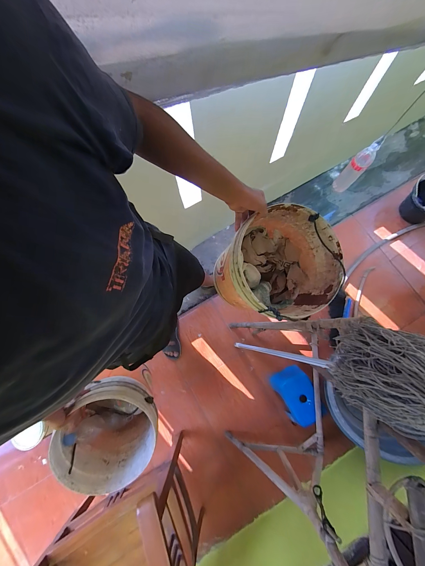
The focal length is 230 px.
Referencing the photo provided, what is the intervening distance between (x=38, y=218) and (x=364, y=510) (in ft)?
6.991

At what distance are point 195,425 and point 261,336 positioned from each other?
65.3 centimetres

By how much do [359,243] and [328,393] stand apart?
1.016m

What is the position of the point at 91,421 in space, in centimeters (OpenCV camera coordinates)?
(-43.3, 49.7, 81.1)

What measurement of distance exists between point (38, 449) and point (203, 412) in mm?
984

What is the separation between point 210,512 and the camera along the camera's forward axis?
1.242 metres

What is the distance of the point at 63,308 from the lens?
7.42 inches

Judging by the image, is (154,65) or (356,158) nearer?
(154,65)

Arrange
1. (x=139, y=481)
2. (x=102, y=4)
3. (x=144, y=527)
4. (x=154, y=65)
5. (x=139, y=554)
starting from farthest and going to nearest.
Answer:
1. (x=139, y=481)
2. (x=139, y=554)
3. (x=144, y=527)
4. (x=154, y=65)
5. (x=102, y=4)

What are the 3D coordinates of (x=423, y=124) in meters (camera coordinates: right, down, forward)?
(1.688, -1.266, 1.815)

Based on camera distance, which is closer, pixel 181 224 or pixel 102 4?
pixel 102 4

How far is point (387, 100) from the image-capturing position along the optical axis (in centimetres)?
134.6

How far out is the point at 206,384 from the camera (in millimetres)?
1367

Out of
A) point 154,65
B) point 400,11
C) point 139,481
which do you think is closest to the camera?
point 154,65

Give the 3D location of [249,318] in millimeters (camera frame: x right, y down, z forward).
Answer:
(228, 219, 1401)

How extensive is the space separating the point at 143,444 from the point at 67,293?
85.4 centimetres

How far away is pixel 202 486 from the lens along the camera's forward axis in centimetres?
134.7

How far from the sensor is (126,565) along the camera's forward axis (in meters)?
0.862

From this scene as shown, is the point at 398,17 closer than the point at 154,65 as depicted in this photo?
No

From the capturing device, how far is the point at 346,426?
3.485ft

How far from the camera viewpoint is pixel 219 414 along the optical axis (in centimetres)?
131.8

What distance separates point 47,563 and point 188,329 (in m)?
1.069

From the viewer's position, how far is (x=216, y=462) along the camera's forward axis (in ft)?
4.669
